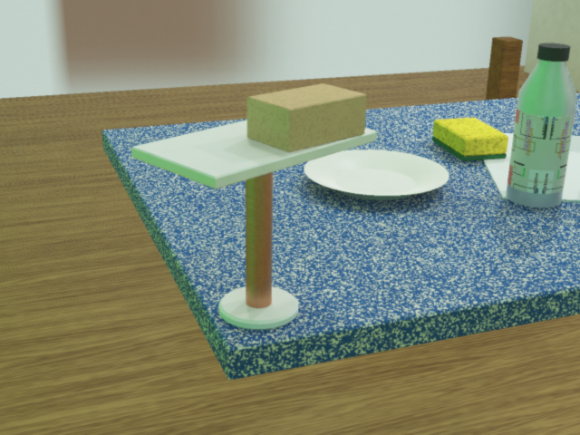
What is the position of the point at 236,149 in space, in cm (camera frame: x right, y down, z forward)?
(-3.6, -4.6, 53.6)

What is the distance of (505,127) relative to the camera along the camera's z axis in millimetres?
1121

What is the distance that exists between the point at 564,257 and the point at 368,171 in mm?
269

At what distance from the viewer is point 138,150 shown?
0.53 m

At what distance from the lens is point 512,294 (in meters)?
0.65

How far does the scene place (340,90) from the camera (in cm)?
57.3

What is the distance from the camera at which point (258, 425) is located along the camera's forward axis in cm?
194.2

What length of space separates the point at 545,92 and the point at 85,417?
4.988 ft

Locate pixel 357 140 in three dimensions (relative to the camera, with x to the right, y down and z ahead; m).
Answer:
(0.048, -0.055, 0.570)

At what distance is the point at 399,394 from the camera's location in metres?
2.07

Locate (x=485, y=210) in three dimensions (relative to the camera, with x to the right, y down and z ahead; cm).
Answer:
(19.9, -0.7, 81.9)

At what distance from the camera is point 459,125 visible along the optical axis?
100.5cm

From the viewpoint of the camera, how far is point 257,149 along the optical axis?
53.5cm

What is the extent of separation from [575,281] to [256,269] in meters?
0.28

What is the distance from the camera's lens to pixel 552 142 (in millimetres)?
796

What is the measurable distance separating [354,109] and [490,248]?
24.2 cm
